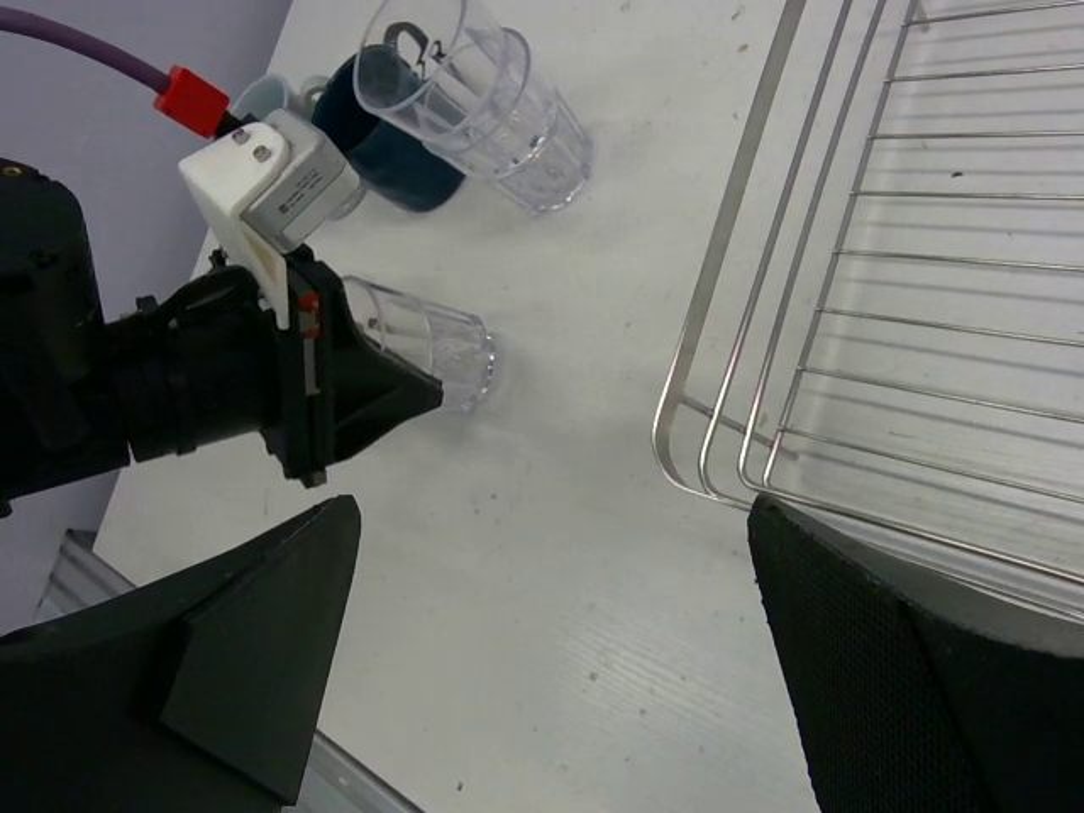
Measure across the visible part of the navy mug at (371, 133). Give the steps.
Real size ≈ 11.4 cm
Opposite edges: (327, 86), (437, 205)
Apparent size = √((437 - 327)² + (205 - 86)²) = 162 px
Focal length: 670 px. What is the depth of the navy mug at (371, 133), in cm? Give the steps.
Distance from the camera = focal length · real size / apparent size = 670 · 11.4 / 162 = 47.1 cm
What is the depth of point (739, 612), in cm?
32.0
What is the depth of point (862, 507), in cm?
30.2
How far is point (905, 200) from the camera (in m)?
0.32
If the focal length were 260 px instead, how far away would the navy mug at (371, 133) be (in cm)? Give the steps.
Distance from the camera = focal length · real size / apparent size = 260 · 11.4 / 162 = 18.3 cm
